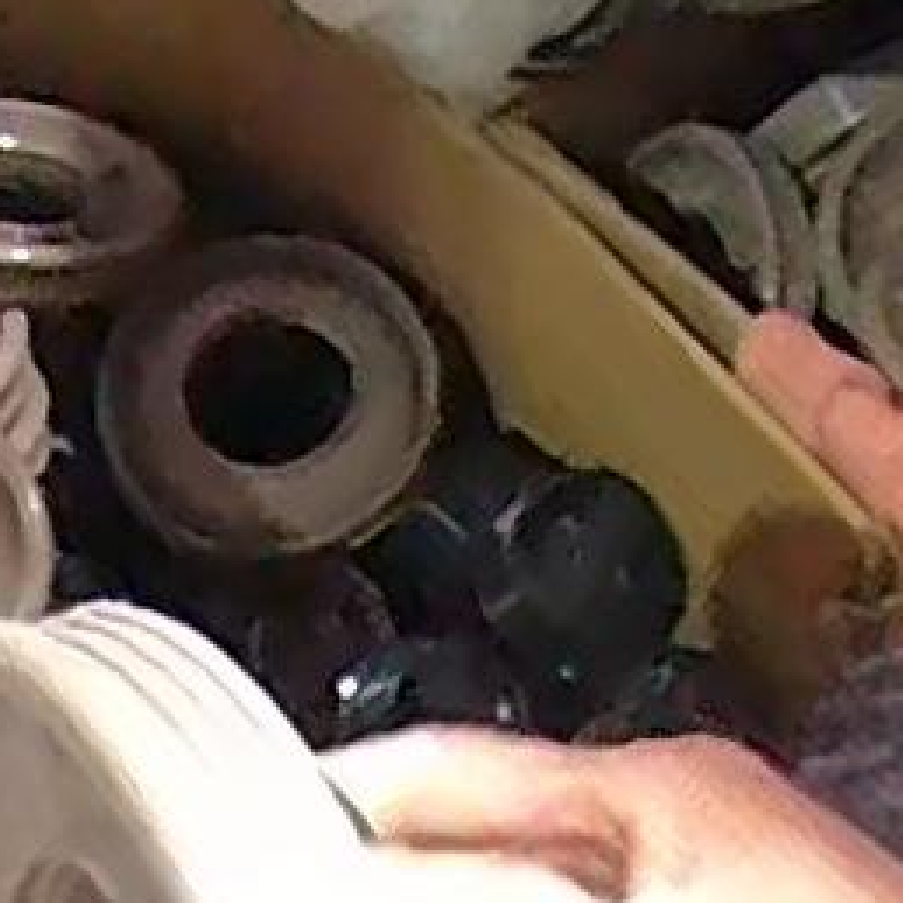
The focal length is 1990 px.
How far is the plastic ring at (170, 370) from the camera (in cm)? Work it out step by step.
Opposite edges: (95, 398), (442, 398)
Physical size ≈ 13.2 cm
Size in pixels = 442 - 95 = 347 px
Depth = focal length × physical size / size in pixels = 1990 × 13.2 / 347 = 75.7 cm
